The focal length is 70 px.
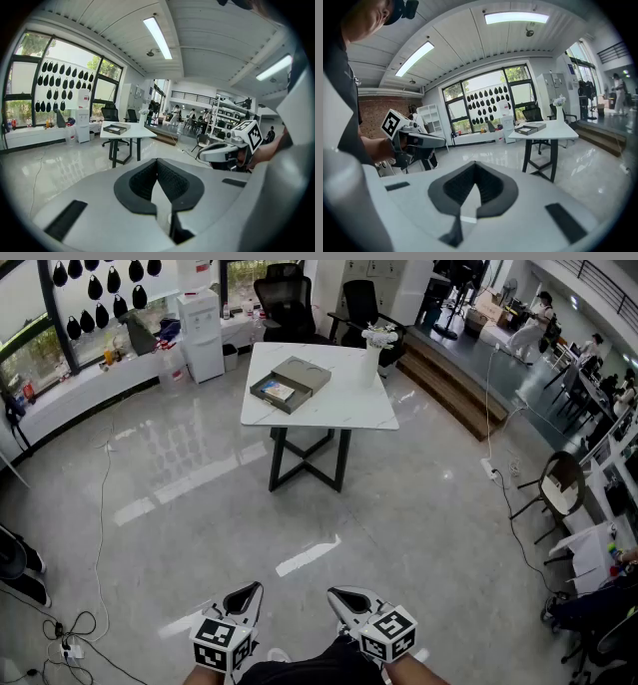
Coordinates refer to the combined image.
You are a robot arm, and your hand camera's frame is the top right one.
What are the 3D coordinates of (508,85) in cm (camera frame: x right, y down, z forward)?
(106.6, -144.0, 236.0)

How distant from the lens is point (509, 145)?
209.0 centimetres

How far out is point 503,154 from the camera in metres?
1.746

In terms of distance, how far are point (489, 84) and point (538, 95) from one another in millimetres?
1809

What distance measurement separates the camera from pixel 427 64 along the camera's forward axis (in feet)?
5.036

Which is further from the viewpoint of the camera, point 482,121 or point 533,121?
point 482,121

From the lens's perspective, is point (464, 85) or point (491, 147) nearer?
point (491, 147)

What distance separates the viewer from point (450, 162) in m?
1.866

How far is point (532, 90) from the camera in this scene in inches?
86.77

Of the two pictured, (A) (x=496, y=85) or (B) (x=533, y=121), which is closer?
(B) (x=533, y=121)

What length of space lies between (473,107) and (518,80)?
6.710 ft

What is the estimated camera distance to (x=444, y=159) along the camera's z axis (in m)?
2.072

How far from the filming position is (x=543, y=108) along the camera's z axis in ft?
6.382

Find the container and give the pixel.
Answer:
(530, 129)

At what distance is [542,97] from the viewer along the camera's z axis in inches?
72.92

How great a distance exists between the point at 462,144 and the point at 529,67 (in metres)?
3.877

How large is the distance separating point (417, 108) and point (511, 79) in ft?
12.080

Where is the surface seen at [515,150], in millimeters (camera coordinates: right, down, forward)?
(975, 642, 1722)
